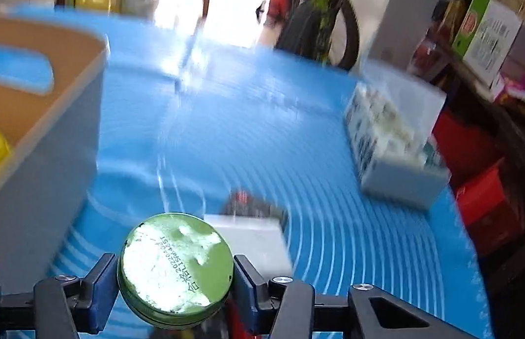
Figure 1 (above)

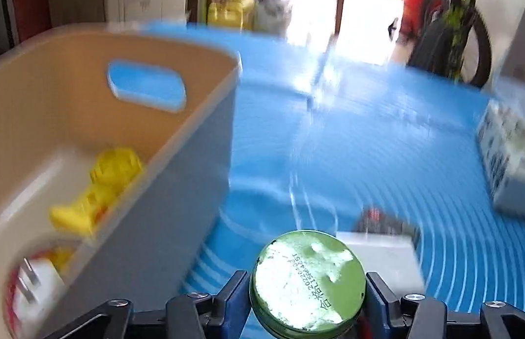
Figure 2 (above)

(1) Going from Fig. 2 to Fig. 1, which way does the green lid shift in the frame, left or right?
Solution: left
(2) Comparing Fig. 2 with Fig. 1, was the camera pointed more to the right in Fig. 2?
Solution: no
